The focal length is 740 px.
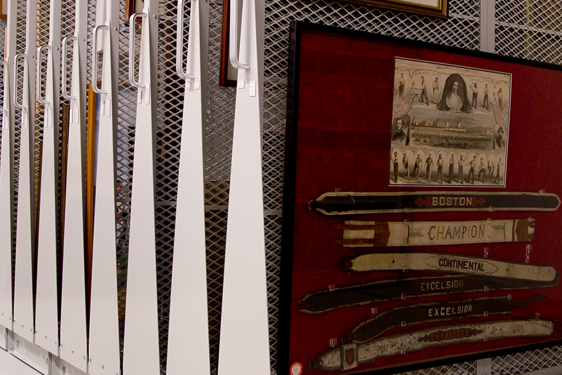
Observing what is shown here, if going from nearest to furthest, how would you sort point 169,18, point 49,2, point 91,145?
point 169,18 → point 91,145 → point 49,2

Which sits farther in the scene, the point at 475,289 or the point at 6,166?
the point at 6,166

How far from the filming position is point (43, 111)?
359cm

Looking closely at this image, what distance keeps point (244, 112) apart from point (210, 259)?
1.64ft

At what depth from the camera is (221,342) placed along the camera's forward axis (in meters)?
2.16

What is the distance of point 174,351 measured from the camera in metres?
2.35

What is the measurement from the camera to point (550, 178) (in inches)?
115

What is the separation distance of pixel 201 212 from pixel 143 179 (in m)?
0.38

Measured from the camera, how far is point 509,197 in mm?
2753

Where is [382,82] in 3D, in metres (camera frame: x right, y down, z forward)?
(0.32, -0.33, 2.35)

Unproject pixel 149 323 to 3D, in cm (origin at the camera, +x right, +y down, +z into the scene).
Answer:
(-43, 44, 246)

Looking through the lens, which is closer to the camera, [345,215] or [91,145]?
[345,215]

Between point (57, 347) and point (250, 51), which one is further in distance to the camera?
point (57, 347)

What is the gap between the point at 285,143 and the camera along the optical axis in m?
2.22

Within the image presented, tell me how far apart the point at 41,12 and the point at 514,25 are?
90.8 inches

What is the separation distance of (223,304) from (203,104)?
60 centimetres

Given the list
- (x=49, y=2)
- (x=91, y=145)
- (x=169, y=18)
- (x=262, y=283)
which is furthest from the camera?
(x=49, y=2)

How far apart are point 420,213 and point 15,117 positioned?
2443mm

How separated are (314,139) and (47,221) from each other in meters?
1.59

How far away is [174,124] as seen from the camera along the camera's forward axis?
8.30ft

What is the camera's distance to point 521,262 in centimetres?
282

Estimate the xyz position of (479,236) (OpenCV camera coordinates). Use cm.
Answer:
(71, 17, 267)

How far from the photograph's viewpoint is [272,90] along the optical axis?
222 centimetres
